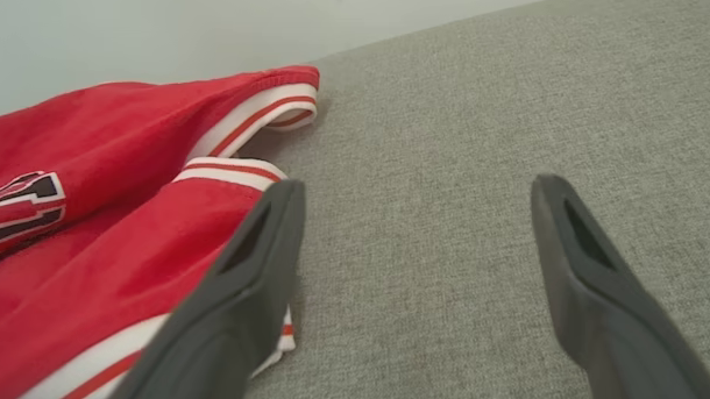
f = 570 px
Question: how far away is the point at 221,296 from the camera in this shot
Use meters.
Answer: Approximately 0.08 m

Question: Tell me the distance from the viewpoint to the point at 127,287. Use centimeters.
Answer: Approximately 19 cm

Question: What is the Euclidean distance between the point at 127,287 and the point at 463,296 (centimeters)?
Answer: Approximately 10 cm

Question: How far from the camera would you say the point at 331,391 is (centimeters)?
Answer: Approximately 19 cm

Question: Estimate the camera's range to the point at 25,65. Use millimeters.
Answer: Approximately 603 mm

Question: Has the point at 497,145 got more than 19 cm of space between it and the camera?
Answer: Yes

